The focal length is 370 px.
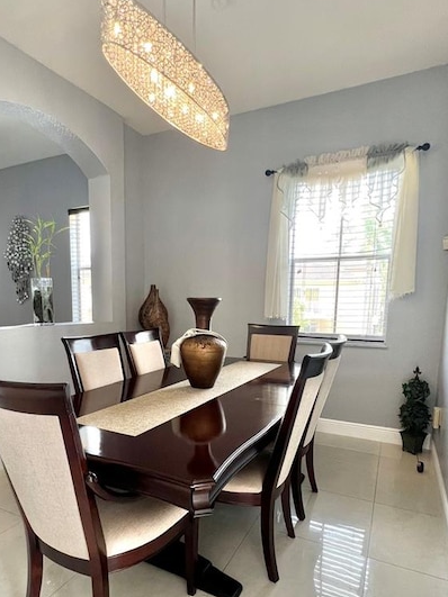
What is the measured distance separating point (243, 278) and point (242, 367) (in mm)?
1383

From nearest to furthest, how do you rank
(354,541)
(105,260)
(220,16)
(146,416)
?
(146,416)
(354,541)
(220,16)
(105,260)

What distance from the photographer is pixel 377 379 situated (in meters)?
3.26

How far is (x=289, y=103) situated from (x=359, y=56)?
715 mm

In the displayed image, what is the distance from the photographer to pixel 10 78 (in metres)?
2.72

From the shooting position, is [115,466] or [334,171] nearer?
[115,466]

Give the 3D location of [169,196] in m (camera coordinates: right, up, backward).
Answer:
(-0.62, 1.05, -4.12)

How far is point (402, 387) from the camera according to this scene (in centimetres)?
317

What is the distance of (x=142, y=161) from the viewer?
427 cm

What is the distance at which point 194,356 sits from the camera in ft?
6.07

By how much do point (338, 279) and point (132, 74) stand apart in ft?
7.58

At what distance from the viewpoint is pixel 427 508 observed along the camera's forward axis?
2165 millimetres

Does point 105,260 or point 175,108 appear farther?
point 105,260

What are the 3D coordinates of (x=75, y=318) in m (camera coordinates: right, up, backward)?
(-1.98, -0.30, -4.74)

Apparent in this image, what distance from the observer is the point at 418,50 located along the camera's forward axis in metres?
3.02

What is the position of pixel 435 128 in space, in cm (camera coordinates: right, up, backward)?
(157, 124, -322)

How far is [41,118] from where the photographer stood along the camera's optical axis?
3.02 m

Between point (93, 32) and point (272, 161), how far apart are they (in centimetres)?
174

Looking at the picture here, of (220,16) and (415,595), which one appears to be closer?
(415,595)

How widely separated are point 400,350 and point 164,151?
3043 millimetres

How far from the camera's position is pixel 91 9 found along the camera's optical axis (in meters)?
2.50

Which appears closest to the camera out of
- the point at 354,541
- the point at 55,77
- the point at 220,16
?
the point at 354,541

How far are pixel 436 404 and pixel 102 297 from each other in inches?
122
